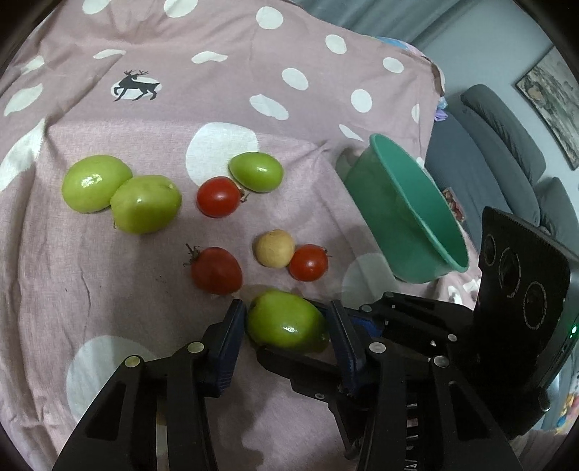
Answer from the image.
**If the photo were rotated a quarter turn counterclockwise, would the pink spotted cloth at x=109, y=290 end up nearer the top or bottom?**
Bottom

**In a per-half count of items, which half's total, right or left, does the pink spotted cloth at x=109, y=290 add to?**
Left

